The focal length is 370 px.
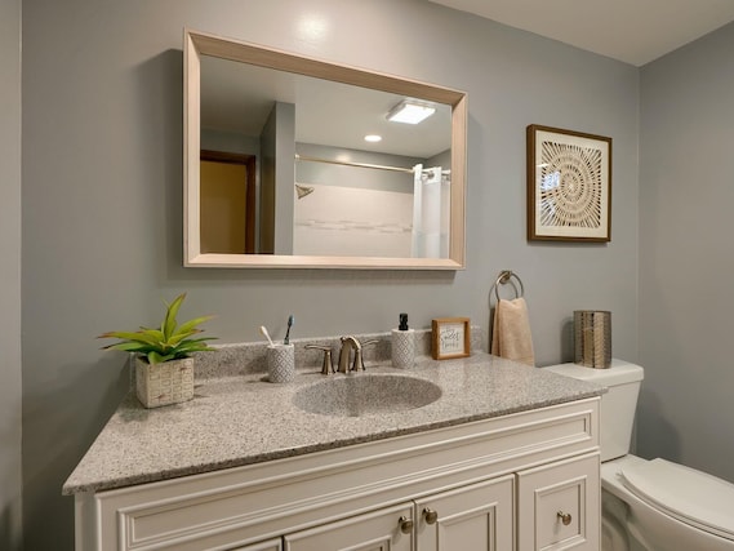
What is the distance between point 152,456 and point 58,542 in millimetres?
677

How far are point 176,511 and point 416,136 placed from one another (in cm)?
130

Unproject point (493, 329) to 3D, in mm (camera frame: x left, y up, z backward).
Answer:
(-522, -224, -1521)

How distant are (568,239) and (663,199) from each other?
1.82 feet

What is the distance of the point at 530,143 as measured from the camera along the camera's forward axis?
158cm

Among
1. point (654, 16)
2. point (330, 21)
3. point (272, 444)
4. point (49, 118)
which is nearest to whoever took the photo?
point (272, 444)

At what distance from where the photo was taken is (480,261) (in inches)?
59.5

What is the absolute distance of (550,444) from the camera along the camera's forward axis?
97 cm

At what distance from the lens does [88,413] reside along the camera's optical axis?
1.00 metres

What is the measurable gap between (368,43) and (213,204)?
0.79 meters

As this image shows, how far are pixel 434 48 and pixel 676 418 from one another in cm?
196

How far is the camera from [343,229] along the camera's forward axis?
4.19ft

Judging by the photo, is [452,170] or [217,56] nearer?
[217,56]

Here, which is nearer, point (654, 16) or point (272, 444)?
point (272, 444)

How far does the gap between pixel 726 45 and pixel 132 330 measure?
2505mm

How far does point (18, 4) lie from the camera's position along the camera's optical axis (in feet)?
3.10

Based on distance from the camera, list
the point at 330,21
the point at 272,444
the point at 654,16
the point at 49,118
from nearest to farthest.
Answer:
1. the point at 272,444
2. the point at 49,118
3. the point at 330,21
4. the point at 654,16

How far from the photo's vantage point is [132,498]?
603 mm

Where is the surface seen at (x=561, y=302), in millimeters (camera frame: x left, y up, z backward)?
(-889, -124, -1681)

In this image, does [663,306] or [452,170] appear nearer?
[452,170]

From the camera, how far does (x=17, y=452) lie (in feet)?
3.06

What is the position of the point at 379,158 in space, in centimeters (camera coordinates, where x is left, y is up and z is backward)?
(-5, 42, -133)

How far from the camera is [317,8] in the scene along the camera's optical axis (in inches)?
48.4
